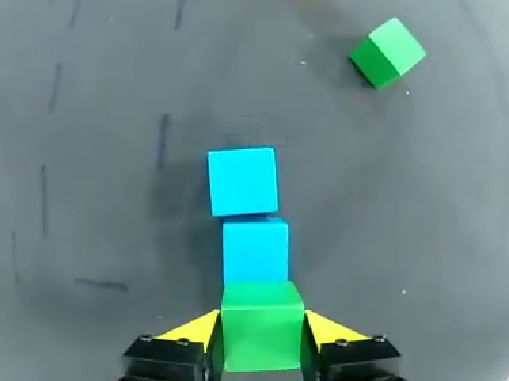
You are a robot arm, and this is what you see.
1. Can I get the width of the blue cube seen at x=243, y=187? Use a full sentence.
The width across the blue cube seen at x=243, y=187 works out to 3.0 cm.
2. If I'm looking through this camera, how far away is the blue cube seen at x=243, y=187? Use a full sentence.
The range from the camera to the blue cube seen at x=243, y=187 is 12.8 cm.
